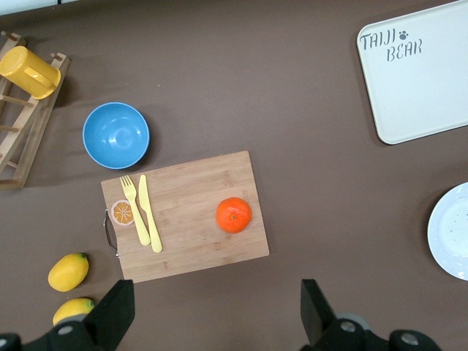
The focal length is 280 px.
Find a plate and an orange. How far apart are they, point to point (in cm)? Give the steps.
Plate: at (447, 229), depth ≈ 64.2 cm
Orange: at (232, 211), depth ≈ 56.5 cm
Difference across the image ≈ 49.3 cm
Depth difference = 64.2 - 56.5 = 7.7 cm
Distance = √(difference across the image² + depth difference²) = √(49.3² + 7.7²) = 49.9 cm
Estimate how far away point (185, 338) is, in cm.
64.8
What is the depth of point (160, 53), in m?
0.61
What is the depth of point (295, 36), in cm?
61.8
